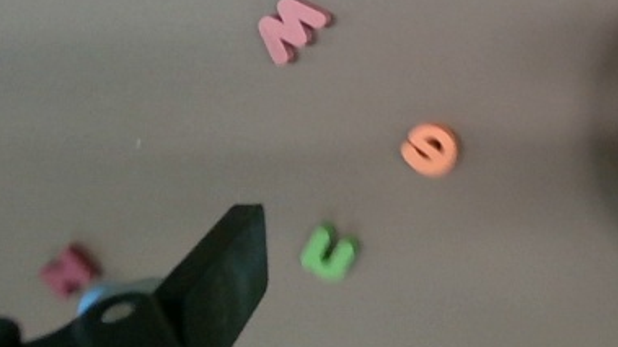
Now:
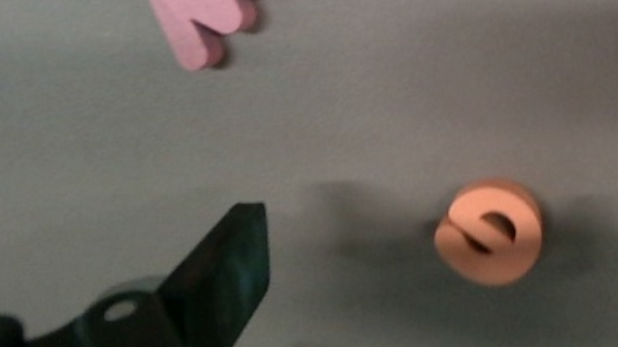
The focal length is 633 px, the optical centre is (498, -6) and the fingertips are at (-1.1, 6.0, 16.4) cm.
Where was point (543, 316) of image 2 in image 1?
[457, 190]
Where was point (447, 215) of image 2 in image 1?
[408, 139]
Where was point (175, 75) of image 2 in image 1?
[268, 66]
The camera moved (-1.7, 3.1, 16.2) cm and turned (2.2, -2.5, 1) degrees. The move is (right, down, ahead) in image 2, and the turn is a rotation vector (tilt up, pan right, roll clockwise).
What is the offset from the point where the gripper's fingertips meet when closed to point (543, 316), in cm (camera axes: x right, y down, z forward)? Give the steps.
In image 1: (457, 190)
Lens distortion: small
With the camera's turn undone = (457, 190) rotated by (-2.2, 2.5, -1) degrees = (488, 217)
Disparity in y = 217 - 316 = -99 px
Pixels from centre = 217 - (-6) = 223 px
Depth = (focal length * move down - pixels from centre * move ahead) / disparity = (633 * 3.1 - 223 * 16.2) / (-99) = (1962.3 - 3612.6) / (-99) = -1650.3 / (-99) = 16.7 cm
Right of the camera = (x - centre x) * depth / focal length = (543 - 498) * 16.7 / 633 = 1.2 cm
Down from the camera = (y - centre y) * depth / focal length = (316 - (-6)) * 16.7 / 633 = 8.5 cm
Offset = (right, down, depth) - fingertips = (1.2, 8.5, 16.7) - (-1.1, 6.0, 16.4) = (2.3, 2.5, 0.3) cm
Would the fingertips close on that exact spot? no
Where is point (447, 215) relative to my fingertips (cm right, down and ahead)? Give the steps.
In image 1: (408, 139)
Lens distortion: small
With the camera's turn undone = (408, 139) rotated by (-2.2, 2.5, -1) degrees = (438, 165)
Disparity in y = 165 - 215 = -50 px
Pixels from centre = 165 - (-6) = 171 px
Depth = (focal length * move down - pixels from centre * move ahead) / disparity = (633 * 3.1 - 171 * 16.2) / (-50) = (1962.3 - 2770.2) / (-50) = -807.9 / (-50) = 16.2 cm
Right of the camera = (x - centre x) * depth / focal length = (447 - 498) * 16.2 / 633 = -1.3 cm
Down from the camera = (y - centre y) * depth / focal length = (215 - (-6)) * 16.2 / 633 = 5.7 cm
Offset = (right, down, depth) - fingertips = (-1.3, 5.7, 16.2) - (-1.1, 6.0, 16.4) = (-0.2, -0.3, -0.2) cm
Would the fingertips close on that exact spot? yes
